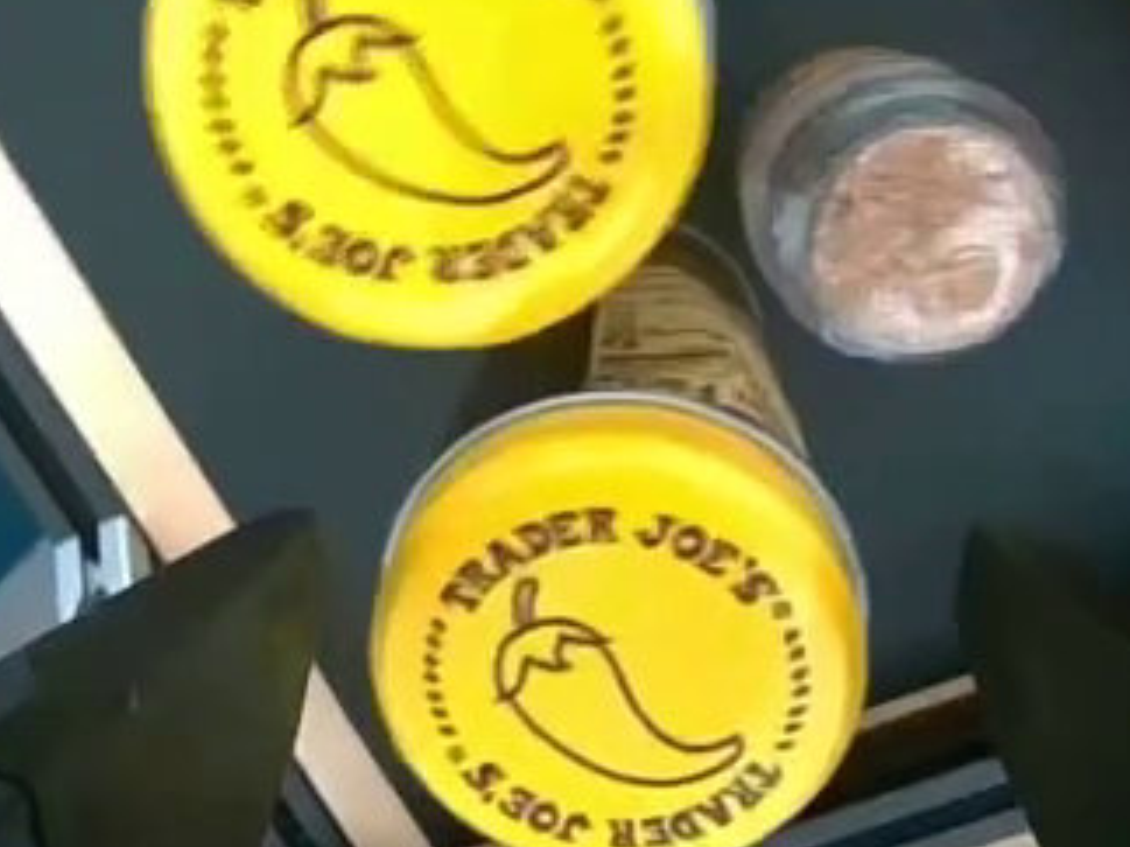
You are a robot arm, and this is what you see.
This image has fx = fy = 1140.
Operator: Give your best guess for how wide the tiny pinkish-topped jar seen at (x=907, y=201) is.
Robot: Best guess: 0.042 m.
Operator: Quick one: depth of the yellow-lidded jar seen at (x=620, y=635)?
Robot: I'd estimate 0.107 m.
